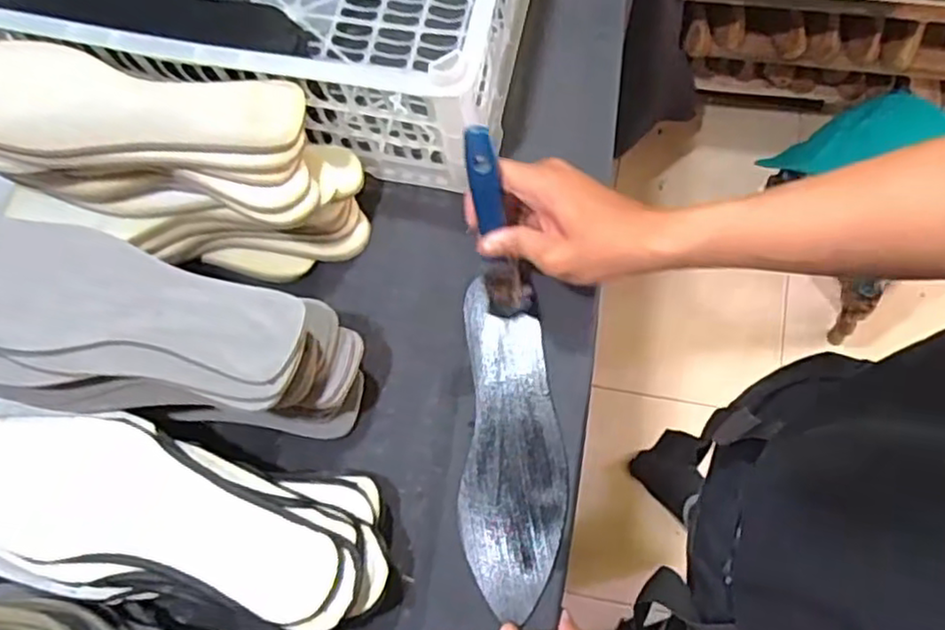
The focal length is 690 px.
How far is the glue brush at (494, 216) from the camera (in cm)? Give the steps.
Edge pixels: (473, 124), (514, 316)
Physical span across the line of sight ≈ 14.1 cm
Span in the image = √((514 − 473)² + (316 − 124)²) = 196 px
Depth = focal length × physical span ÷ span in the image = 690 × 14.1 ÷ 196 = 49.6 cm
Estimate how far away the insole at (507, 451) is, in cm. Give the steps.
Edge pixels: (520, 312), (509, 621)
Physical span across the line of sight ≈ 23.3 cm
Span in the image = √((520 − 509)² + (621 − 312)²) = 309 px
Depth = focal length × physical span ÷ span in the image = 690 × 23.3 ÷ 309 = 52.0 cm
